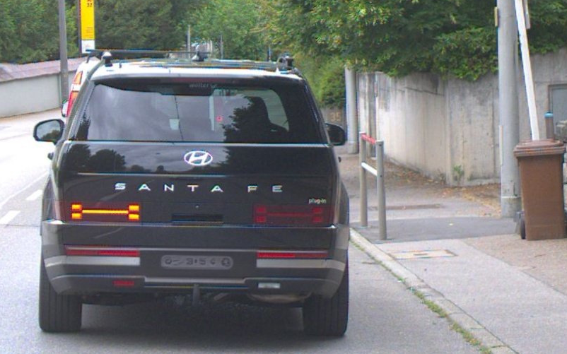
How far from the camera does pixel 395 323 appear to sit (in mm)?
16281

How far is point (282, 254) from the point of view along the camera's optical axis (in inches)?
542

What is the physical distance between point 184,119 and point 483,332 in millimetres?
2348

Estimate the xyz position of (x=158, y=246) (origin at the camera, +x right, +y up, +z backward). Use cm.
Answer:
(-71, -39, -1371)

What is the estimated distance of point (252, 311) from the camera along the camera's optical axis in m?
14.4

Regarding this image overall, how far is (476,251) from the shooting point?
22.0 metres

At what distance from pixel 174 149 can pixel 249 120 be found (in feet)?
7.16

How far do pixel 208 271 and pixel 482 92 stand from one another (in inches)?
773

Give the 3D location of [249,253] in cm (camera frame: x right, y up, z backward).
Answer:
(-19, -43, -1377)

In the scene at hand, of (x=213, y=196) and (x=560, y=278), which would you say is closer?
(x=213, y=196)

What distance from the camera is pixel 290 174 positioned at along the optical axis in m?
13.8

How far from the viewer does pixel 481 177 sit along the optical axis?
1304 inches

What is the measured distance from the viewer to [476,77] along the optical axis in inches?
1301

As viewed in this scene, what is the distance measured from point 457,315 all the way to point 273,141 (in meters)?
3.36

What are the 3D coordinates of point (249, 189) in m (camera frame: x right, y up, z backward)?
(-0.19, -0.07, -13.75)

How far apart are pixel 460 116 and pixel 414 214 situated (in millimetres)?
6259

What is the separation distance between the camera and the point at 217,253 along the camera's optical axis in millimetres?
13799

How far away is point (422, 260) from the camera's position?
21.7 metres

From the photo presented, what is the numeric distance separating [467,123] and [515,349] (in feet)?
62.7
